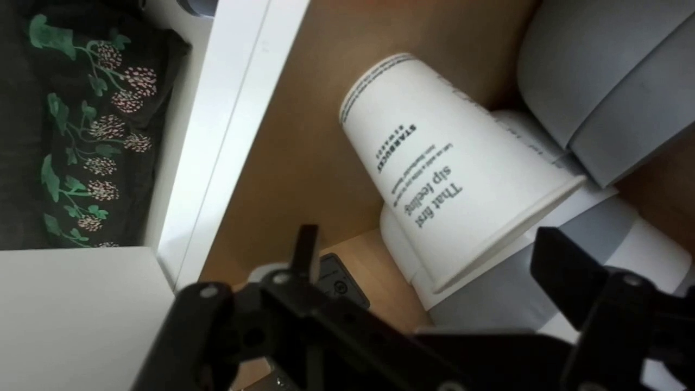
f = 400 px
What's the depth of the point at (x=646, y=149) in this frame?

Somewhere near 0.192 m.

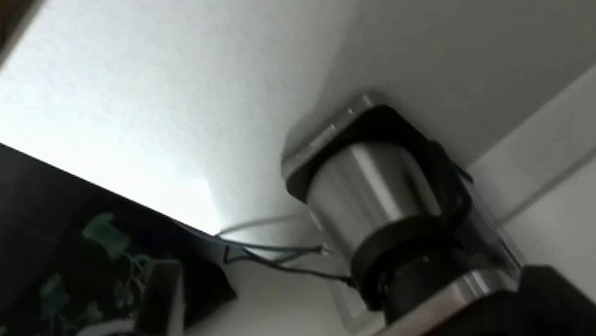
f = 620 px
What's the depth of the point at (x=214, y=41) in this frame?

Somewhere near 0.694 m.

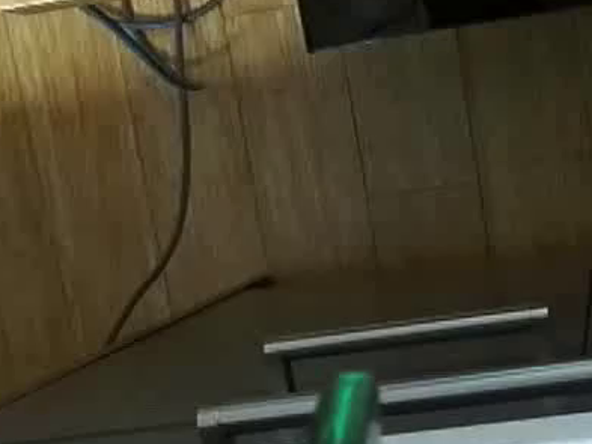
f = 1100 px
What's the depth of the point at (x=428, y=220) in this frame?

Somewhere near 1.268 m.

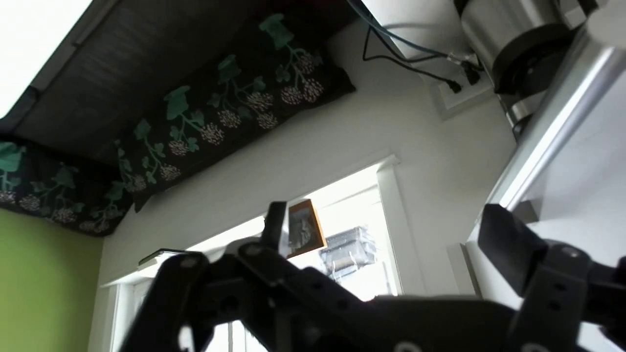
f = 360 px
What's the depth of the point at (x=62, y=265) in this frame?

Somewhere near 1.661 m.

